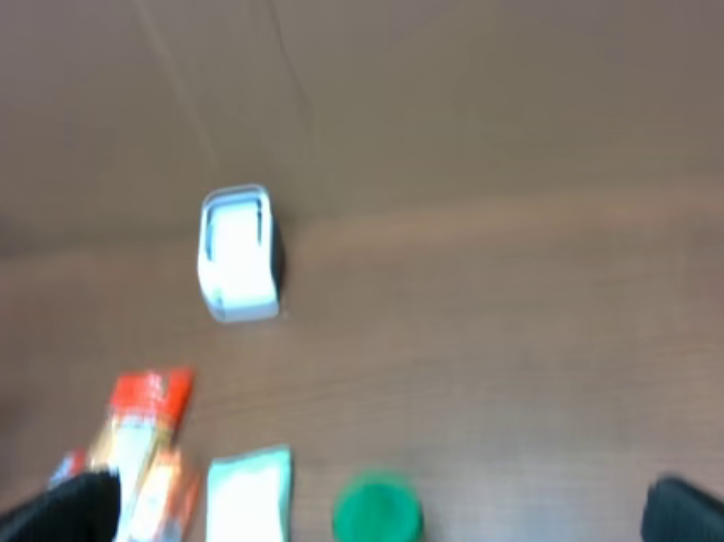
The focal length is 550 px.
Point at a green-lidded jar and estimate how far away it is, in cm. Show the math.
Position in the image: (378, 520)
Edge pixels: (335, 541), (424, 525)
Apparent size = sqrt((424 - 335)^2 + (541 - 525)^2) = 90 px
True size: about 6.4 cm
Distance from the camera = focal length * true size / apparent size = 550 * 6.4 / 90 = 39.1 cm
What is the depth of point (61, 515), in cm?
8.0
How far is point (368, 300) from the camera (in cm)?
65.7
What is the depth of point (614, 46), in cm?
58.1
